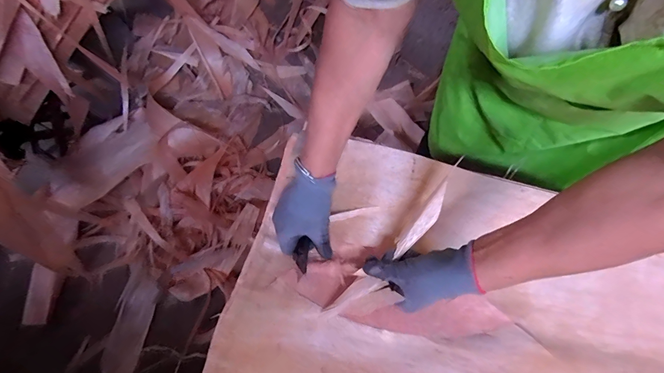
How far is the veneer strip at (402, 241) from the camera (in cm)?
42.3
